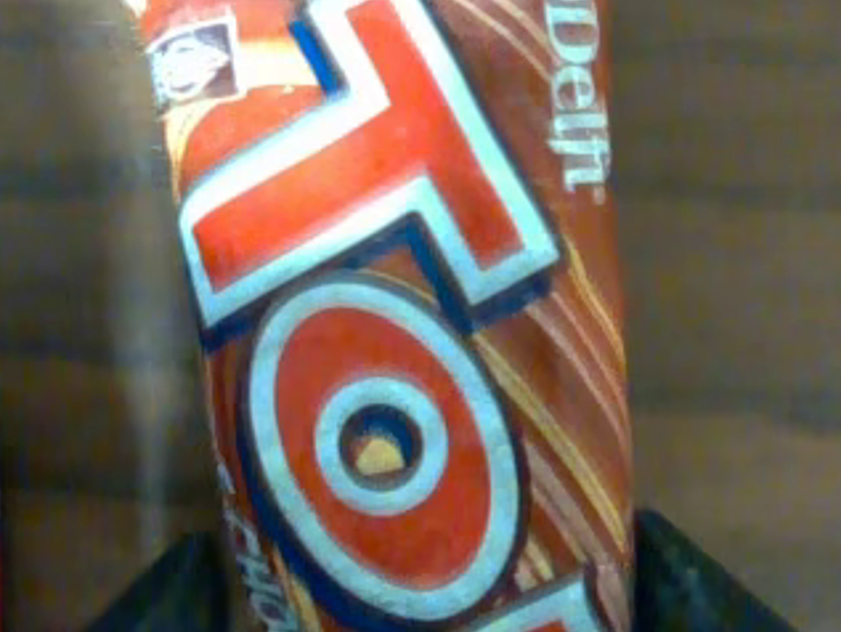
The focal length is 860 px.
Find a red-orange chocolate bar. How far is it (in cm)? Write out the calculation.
Position in the image: (380, 38)
Edge pixels: (205, 351), (619, 328)
Apparent span = √((619 − 205)² + (351 − 328)²) = 415 px
True span ≈ 3.4 cm
Distance from the camera = focal length × true span ÷ apparent span = 860 × 3.4 ÷ 415 = 7.0 cm
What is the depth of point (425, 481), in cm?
6.9
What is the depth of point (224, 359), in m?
0.071
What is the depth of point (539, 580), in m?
0.070
